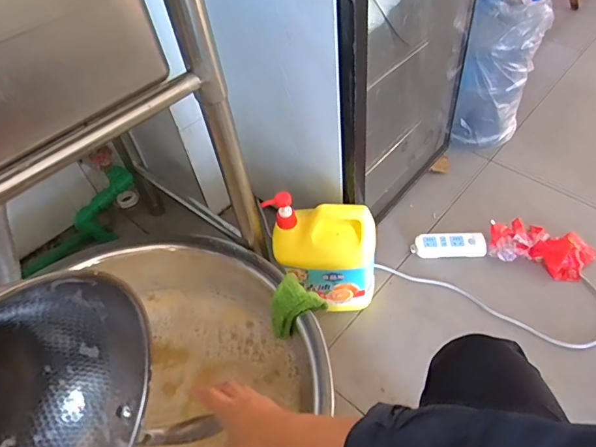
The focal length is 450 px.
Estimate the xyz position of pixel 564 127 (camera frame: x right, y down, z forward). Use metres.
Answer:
(0.885, -0.318, 1.401)

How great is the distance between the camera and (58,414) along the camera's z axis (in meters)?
0.461

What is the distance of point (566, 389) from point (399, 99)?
719 mm

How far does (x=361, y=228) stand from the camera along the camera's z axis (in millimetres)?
792

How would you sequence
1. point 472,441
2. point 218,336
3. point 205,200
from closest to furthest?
point 472,441, point 218,336, point 205,200

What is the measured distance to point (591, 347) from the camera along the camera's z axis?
2.719 ft

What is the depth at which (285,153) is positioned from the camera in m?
0.908

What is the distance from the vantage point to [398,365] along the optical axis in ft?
2.889

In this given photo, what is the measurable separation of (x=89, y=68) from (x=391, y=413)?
47.3 cm

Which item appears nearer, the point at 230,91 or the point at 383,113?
the point at 230,91

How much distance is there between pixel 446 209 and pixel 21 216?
102.8 cm

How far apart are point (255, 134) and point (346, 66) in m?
0.317

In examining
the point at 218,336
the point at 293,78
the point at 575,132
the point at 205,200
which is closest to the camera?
the point at 293,78

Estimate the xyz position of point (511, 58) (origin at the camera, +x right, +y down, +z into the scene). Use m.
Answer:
(0.477, -0.369, 0.946)

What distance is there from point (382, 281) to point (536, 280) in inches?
13.31

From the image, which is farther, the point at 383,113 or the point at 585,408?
the point at 383,113

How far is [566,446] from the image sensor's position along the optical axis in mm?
295

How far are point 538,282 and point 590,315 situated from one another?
11.4cm

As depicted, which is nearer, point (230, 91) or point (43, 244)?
point (230, 91)

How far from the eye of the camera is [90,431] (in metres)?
0.472

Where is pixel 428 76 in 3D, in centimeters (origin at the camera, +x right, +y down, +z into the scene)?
(31.2, -35.0, 102.9)

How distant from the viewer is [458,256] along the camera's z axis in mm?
981

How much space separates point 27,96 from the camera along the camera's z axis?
460 millimetres
